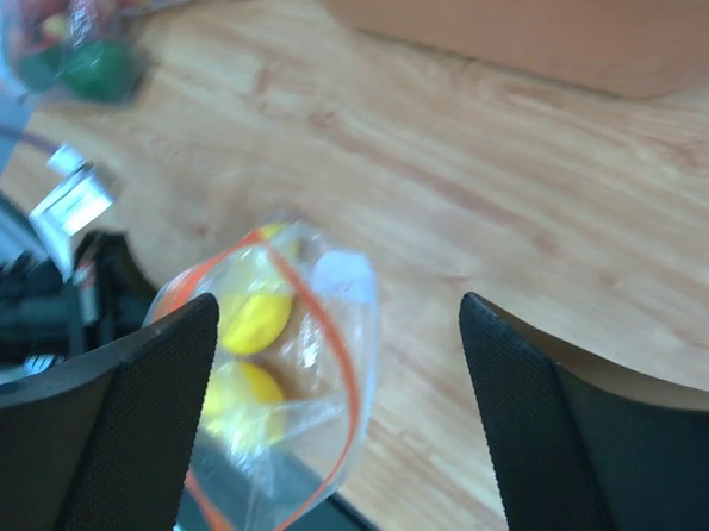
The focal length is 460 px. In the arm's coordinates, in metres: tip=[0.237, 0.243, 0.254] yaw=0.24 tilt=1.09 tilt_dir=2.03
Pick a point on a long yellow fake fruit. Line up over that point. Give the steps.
Long yellow fake fruit: pixel (254, 317)
Where the gripper would land: (457, 318)
Offset right in the image: about -0.154 m
Offset up in the image: about 0.003 m
Image right, in the arm's axes = (cos(yaw), sin(yaw)) = (cos(0.24), sin(0.24)) = (0.971, 0.238)
Image up, in the arm's axes = (-sin(yaw), cos(yaw)) = (-0.238, 0.971)
Move = offset right * image right + offset up * image up = -0.154 * (0.971, 0.238) + 0.003 * (-0.238, 0.971) = (-0.150, -0.034) m
New position = tip + move = (0.237, 0.243) + (-0.150, -0.034) = (0.087, 0.209) m
Length of the move = sqrt((-0.150)^2 + (-0.034)^2) = 0.154 m
Lined up already (within 0.02 m)? 0.154 >= 0.02, so no
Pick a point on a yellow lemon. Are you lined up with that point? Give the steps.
Yellow lemon: pixel (243, 417)
Where the gripper would land: (457, 318)
Offset right in the image: about -0.157 m
Offset up in the image: about -0.075 m
Image right, in the arm's axes = (cos(yaw), sin(yaw)) = (cos(0.24), sin(0.24)) = (0.971, 0.238)
Image up, in the arm's axes = (-sin(yaw), cos(yaw)) = (-0.238, 0.971)
Move = offset right * image right + offset up * image up = -0.157 * (0.971, 0.238) + (-0.075) * (-0.238, 0.971) = (-0.135, -0.110) m
New position = tip + move = (0.237, 0.243) + (-0.135, -0.110) = (0.102, 0.133) m
Length of the move = sqrt((-0.135)^2 + (-0.110)^2) = 0.174 m
Lined up (within 0.02 m)? 0.174 >= 0.02, so no
